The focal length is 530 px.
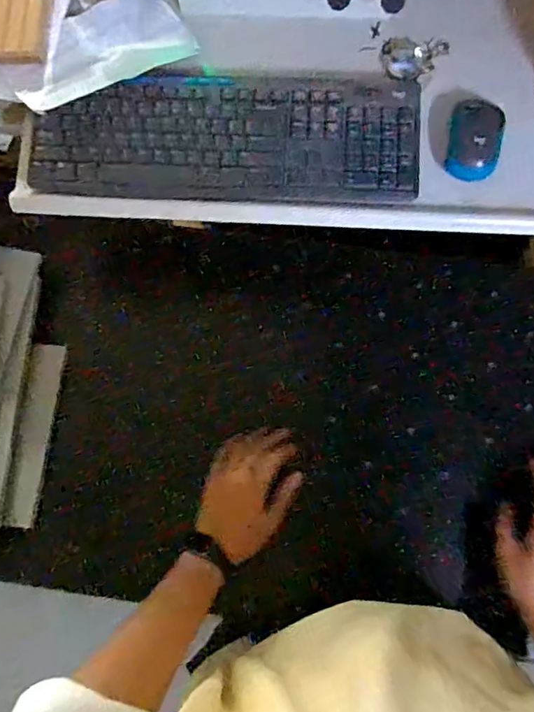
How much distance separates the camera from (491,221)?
0.58 meters

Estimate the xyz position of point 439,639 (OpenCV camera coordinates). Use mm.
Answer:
(165, 271, 508)

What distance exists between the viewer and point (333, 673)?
0.43 meters

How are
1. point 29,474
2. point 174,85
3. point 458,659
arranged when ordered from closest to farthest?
point 458,659, point 174,85, point 29,474

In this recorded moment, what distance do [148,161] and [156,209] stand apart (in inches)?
2.11

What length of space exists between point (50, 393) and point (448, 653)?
538 mm

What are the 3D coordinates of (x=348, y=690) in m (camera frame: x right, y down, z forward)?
(0.061, 0.249, 0.395)

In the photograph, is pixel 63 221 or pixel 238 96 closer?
pixel 238 96

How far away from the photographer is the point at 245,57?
0.65 meters

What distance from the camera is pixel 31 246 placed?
0.69m

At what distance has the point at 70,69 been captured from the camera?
1.977ft

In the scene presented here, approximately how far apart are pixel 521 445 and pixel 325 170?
41.0cm

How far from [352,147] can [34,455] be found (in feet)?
1.74

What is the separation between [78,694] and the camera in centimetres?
42.0

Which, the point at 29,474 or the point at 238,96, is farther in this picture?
the point at 29,474

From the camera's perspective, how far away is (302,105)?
590mm

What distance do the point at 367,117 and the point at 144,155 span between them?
254 millimetres

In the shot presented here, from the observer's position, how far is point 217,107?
1.935ft

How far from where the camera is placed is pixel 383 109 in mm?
582

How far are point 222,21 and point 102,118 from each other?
18.5 cm

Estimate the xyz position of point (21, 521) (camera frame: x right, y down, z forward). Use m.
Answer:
(-0.302, 0.203, 0.656)

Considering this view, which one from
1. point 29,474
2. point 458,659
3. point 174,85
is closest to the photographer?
point 458,659
